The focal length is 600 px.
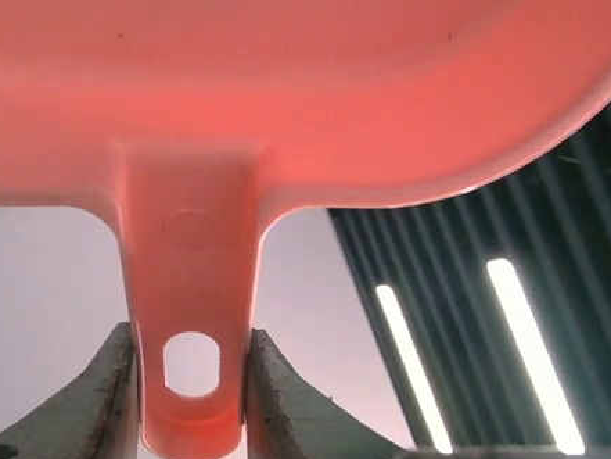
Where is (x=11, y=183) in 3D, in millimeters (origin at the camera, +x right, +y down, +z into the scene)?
(-50, -8, 96)

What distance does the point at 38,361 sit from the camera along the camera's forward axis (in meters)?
0.89

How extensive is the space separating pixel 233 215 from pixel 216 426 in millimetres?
51

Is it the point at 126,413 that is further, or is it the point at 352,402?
the point at 352,402

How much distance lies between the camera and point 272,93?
114 mm

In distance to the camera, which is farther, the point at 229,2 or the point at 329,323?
the point at 329,323

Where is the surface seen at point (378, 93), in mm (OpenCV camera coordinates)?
(13, -25, 114)

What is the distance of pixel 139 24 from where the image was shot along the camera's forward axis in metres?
0.11

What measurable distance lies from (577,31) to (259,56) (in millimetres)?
51

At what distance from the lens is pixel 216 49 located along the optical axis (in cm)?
11.1

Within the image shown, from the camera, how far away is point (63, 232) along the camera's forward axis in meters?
0.94

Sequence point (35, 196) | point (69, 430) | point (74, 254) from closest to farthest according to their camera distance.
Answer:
point (69, 430) < point (35, 196) < point (74, 254)

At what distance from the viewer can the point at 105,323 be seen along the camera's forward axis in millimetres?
939

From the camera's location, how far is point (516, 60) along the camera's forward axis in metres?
0.11

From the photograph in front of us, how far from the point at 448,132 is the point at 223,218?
0.136 ft

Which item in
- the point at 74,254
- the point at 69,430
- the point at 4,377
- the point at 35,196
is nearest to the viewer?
the point at 69,430

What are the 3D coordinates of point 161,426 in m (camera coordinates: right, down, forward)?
(-0.032, 0.044, 0.128)

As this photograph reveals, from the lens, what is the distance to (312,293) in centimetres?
100.1

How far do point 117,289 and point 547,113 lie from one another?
930 millimetres

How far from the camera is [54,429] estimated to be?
3.02 inches

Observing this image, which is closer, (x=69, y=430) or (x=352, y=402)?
(x=69, y=430)

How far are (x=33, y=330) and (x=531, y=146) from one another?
937mm
